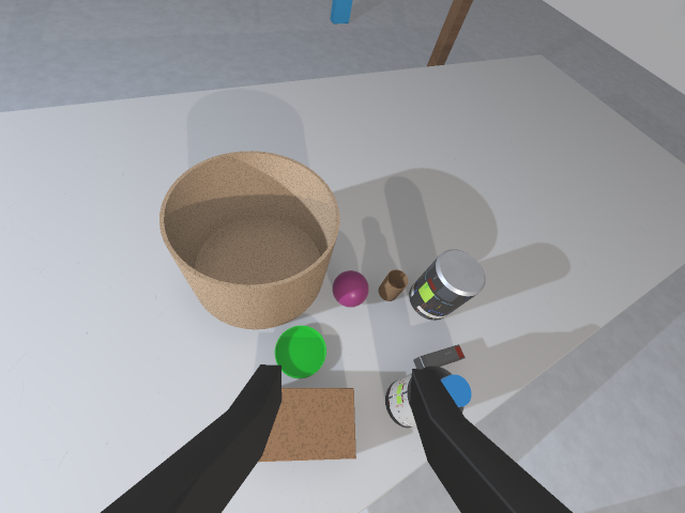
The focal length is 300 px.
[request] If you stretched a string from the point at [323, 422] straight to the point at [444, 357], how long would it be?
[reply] 0.197 meters
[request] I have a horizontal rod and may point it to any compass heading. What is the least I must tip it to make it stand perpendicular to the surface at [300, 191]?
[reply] 0 degrees
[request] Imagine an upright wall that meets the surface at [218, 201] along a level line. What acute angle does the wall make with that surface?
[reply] 0 degrees
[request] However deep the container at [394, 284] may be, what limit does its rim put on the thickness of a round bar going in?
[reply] 0.032 meters
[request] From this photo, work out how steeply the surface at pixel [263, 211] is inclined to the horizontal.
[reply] 88 degrees
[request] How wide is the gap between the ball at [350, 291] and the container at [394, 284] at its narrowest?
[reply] 0.026 meters
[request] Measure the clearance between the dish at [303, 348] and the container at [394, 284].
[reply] 0.122 meters
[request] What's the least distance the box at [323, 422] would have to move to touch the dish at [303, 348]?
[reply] 0.015 meters
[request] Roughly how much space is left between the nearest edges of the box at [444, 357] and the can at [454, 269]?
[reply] 0.046 meters
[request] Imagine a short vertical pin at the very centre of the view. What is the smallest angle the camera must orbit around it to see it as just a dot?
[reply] 32 degrees
